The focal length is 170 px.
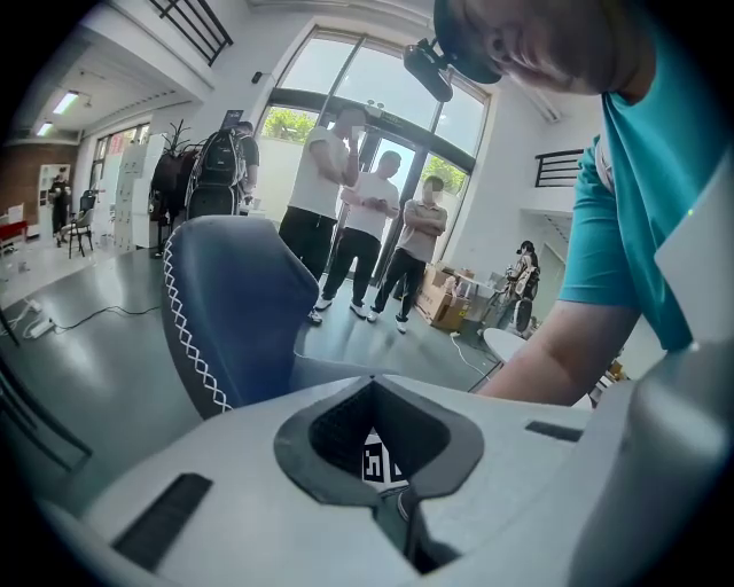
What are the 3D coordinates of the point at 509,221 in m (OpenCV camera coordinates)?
(2.615, -1.275, 2.580)

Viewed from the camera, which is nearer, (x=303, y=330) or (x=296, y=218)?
(x=296, y=218)

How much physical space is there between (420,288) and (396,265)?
118.3 cm

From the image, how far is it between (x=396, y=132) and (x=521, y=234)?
2972 mm

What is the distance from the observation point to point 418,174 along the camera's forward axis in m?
2.437

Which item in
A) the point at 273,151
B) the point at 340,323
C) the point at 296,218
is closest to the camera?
the point at 296,218

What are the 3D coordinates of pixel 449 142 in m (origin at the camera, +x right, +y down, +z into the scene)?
(1.344, -2.494, 2.240)

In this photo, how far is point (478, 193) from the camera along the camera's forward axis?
2.393m

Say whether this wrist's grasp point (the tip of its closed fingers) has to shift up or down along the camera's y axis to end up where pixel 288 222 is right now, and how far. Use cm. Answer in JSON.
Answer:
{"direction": "up", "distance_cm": 49.6}

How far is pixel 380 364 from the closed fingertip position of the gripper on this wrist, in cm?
128.7

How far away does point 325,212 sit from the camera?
43.10 inches

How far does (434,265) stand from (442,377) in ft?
6.124

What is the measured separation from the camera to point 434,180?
1426 mm

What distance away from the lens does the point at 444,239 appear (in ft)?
9.472

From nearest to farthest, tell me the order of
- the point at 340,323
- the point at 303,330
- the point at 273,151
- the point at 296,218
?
1. the point at 296,218
2. the point at 303,330
3. the point at 340,323
4. the point at 273,151

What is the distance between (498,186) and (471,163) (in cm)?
61.7

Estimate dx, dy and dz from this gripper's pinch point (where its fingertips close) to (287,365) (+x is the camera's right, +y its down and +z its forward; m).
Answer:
(-0.228, 0.148, 0.307)

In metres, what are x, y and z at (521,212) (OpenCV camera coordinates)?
(2.925, -1.495, 2.530)

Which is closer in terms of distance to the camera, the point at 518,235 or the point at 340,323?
the point at 340,323

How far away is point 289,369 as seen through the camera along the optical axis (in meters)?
0.434

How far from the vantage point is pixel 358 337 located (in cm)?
150.8

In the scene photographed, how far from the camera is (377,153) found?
7.534 ft

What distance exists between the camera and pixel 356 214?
4.780ft

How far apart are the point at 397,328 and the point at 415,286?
521mm

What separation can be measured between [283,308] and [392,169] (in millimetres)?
1603

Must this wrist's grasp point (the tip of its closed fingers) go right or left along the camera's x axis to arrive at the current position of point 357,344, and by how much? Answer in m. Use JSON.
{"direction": "left", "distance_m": 0.109}

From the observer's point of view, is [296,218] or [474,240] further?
[474,240]
